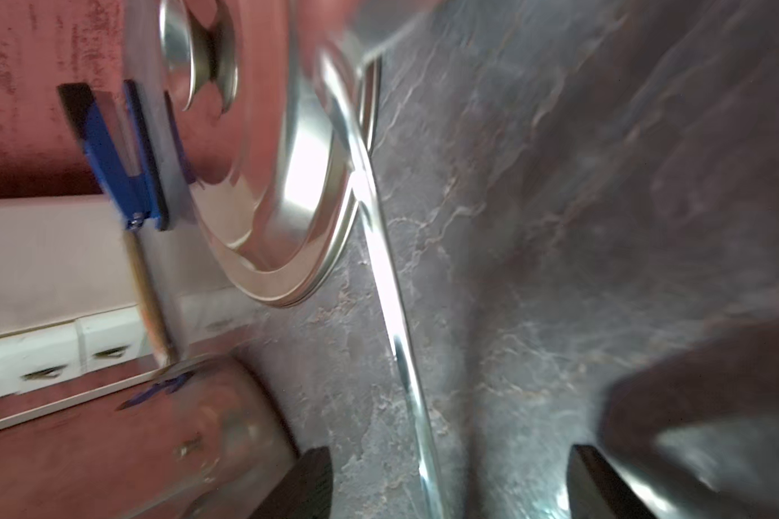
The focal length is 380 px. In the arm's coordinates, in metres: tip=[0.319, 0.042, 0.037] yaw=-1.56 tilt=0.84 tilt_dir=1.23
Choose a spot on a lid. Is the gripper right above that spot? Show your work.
Lid: at (264, 172)
Spot straight below the gripper: (519, 415)
Error right in the picture ≈ -0.133 m
Error up in the picture ≈ 0.067 m
Picture right, in the arm's axes = (cos(yaw), sin(yaw)) = (cos(-1.56), sin(-1.56)) = (0.011, -1.000)
Picture up, in the arm's axes = (-sin(yaw), cos(yaw)) = (1.000, 0.011)
Move = error right × picture right + error up × picture up = -0.133 × (0.011, -1.000) + 0.067 × (1.000, 0.011) = (0.066, 0.134) m
Target = tip + move = (0.319, 0.042) + (0.066, 0.134) = (0.385, 0.176) m
Distance to move = √(0.066² + 0.134²) = 0.149 m
Lined up (within 0.02 m)? 0.149 ≥ 0.02, so no
